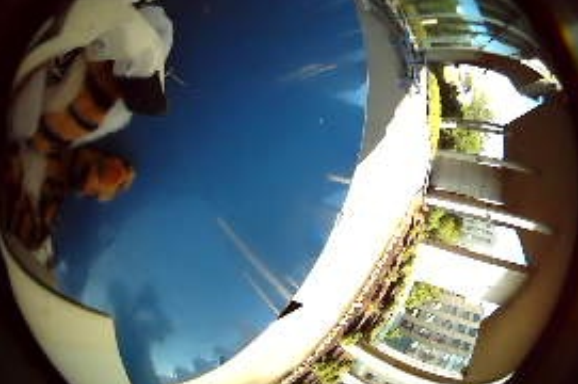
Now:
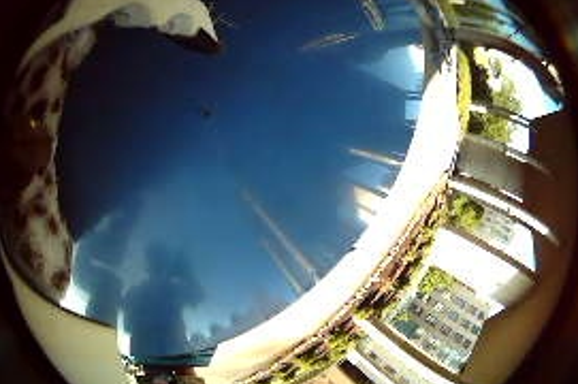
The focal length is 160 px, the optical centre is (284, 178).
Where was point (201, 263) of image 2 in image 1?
moved
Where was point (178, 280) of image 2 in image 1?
moved
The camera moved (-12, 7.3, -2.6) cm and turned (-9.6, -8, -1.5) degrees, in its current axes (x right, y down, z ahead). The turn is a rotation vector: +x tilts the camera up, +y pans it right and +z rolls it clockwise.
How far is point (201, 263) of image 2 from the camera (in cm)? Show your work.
In image 1: it moved, so can't triangulate
Depth ≈ 10.9 cm
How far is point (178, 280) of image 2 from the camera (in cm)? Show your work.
In image 1: it moved, so can't triangulate
Depth ≈ 10.1 cm
